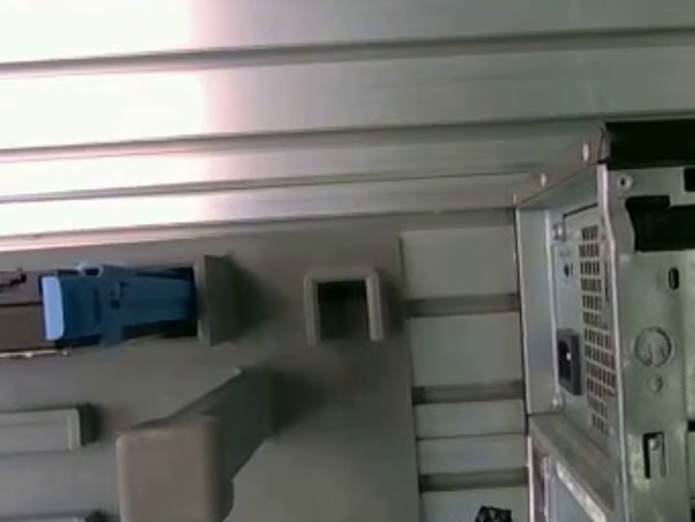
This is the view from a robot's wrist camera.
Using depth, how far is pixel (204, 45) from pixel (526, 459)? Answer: about 23.9 cm
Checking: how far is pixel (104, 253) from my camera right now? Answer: about 37.6 cm
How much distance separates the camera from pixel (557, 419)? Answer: about 33.7 cm
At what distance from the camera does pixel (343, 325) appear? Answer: about 35.5 cm
